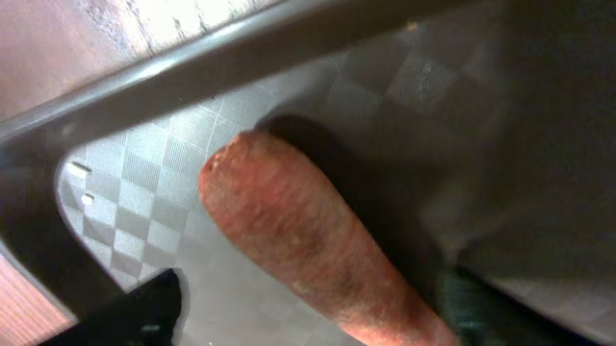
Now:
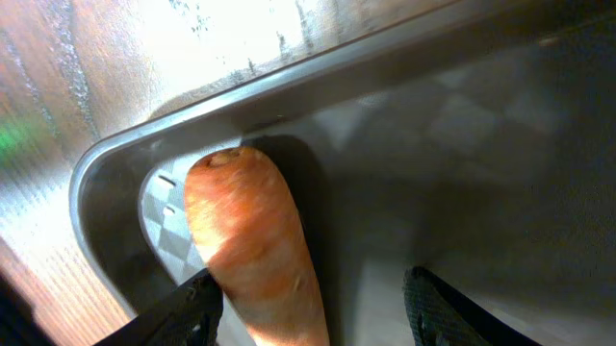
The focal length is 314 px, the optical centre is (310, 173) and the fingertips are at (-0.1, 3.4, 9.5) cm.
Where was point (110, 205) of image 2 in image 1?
[18, 194]
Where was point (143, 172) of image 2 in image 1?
[55, 159]
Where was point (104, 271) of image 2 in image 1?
[24, 266]
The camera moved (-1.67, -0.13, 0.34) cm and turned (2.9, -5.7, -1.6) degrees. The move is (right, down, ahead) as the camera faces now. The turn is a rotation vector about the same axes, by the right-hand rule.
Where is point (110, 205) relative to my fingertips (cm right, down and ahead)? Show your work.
In image 1: (18, 194)
Lens distortion: small
Without the rotation = (18, 194) rotated by (-2.9, 5.7, 1.6) degrees = (70, 201)
Disparity in x = 70 − 110 = -40 px
Pixels from centre = 70 − 310 = -240 px
Depth = (focal length × move right − pixels from centre × move ahead) ÷ disparity = (314 × (-1.67) − (-240) × 0.34) ÷ (-40) = (-524.38 − (-81.6)) ÷ (-40) = -442.78 ÷ (-40) = 11.1 cm
Right of the camera = (x − centre x) × depth ÷ focal length = (110 − 310) × 11.1 ÷ 314 = -7.1 cm
Down from the camera = (y − centre y) × depth ÷ focal length = (205 − 173) × 11.1 ÷ 314 = 1.1 cm
From the fingertips = (right, down, depth) − fingertips = (-7.1, 1.1, 11.1) − (-0.1, 3.4, 9.5) = (-7.0, -2.3, 1.6) cm
Between the fingers? no
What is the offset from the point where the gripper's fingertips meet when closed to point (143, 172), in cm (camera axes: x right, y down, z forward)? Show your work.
In image 1: (55, 159)
Lens distortion: small
Without the rotation = (55, 159) rotated by (-2.9, 5.7, 1.6) degrees = (104, 169)
Disparity in x = 104 − 143 = -39 px
Pixels from centre = 104 − 310 = -206 px
Depth = (focal length × move right − pixels from centre × move ahead) ÷ disparity = (314 × (-1.67) − (-206) × 0.34) ÷ (-39) = (-524.38 − (-70.04)) ÷ (-39) = -454.34 ÷ (-39) = 11.6 cm
Right of the camera = (x − centre x) × depth ÷ focal length = (143 − 310) × 11.6 ÷ 314 = -6.2 cm
Down from the camera = (y − centre y) × depth ÷ focal length = (172 − 173) × 11.6 ÷ 314 = 0.0 cm
From the fingertips = (right, down, depth) − fingertips = (-6.2, 0.0, 11.6) − (-0.1, 3.4, 9.5) = (-6.1, -3.4, 2.1) cm
Between the fingers? no
